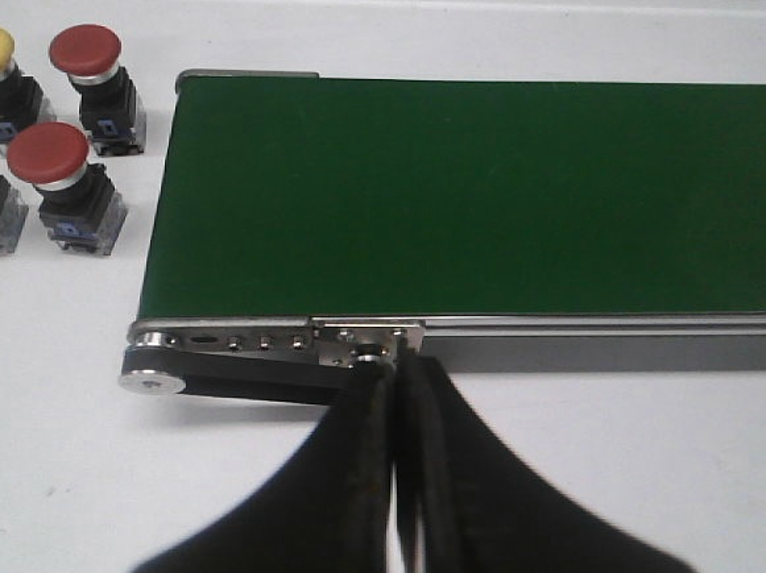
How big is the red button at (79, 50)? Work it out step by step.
Real size ~ 3.8 cm
Edge pixels: (49, 50), (120, 50)
Size in pixels = 120 - 49 = 71 px
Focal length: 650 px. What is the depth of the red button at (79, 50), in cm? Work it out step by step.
Depth = focal length * real size / size in pixels = 650 * 3.8 / 71 = 34.8 cm
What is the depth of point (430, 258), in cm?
31.1
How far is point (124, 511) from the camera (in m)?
0.31
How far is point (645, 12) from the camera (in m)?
0.52
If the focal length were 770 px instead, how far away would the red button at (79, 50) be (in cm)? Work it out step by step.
Depth = focal length * real size / size in pixels = 770 * 3.8 / 71 = 41.2 cm
